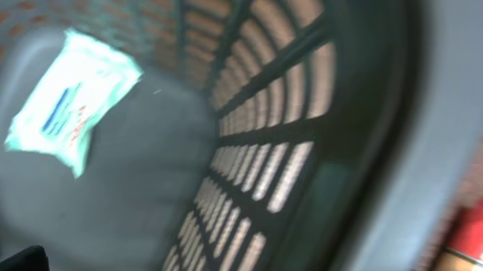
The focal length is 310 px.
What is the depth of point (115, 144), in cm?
31.7
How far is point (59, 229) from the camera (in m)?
0.318
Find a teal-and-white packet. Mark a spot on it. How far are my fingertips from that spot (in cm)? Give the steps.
Where the fingertips would meet: pixel (192, 263), depth ≈ 9.5 cm
Teal-and-white packet: pixel (94, 74), depth ≈ 30.4 cm
Ahead = object depth − fingertip depth = 30.4 − 9.5 = 20.9 cm
Right of the fingertips ≈ -9.9 cm
Down from the fingertips ≈ -11.1 cm
Total distance = √(ahead² + right² + down²) = √(20.9² + (-9.9)² + (-11.1)²) = 25.7 cm
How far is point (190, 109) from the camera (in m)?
0.316
